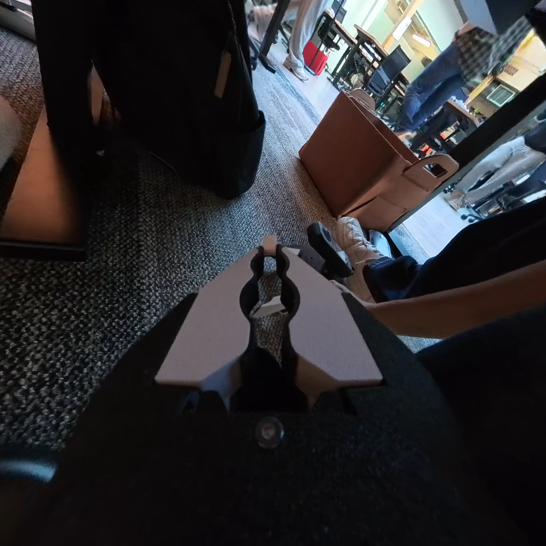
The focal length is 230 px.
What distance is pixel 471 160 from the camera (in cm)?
74.9

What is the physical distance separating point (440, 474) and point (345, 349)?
0.03 m

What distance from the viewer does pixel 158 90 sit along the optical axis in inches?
13.83

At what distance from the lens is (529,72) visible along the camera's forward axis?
4.91m

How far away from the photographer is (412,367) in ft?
0.22

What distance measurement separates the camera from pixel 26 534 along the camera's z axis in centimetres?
4.0

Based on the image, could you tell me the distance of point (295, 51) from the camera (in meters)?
2.54

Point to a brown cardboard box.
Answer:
[360,165]

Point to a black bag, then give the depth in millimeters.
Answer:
(183, 103), 356 millimeters

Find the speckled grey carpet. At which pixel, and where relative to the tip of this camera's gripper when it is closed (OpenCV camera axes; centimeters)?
(132, 266), offset (-20.5, 0.4, 18.2)

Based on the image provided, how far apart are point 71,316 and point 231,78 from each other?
14.57 inches

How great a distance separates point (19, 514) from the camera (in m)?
0.16

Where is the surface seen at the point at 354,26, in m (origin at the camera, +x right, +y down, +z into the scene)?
(1.401, -4.253, 3.954)

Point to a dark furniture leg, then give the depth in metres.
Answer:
[64, 132], 0.366 metres

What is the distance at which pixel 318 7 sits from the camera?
228.6cm

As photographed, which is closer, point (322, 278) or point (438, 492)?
point (438, 492)

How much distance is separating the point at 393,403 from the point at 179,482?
5.1cm

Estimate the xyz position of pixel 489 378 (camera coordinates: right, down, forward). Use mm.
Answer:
(116, 57, 123)

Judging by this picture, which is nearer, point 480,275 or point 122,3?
point 122,3

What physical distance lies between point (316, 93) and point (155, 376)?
3251mm

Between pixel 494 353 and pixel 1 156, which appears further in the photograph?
pixel 1 156
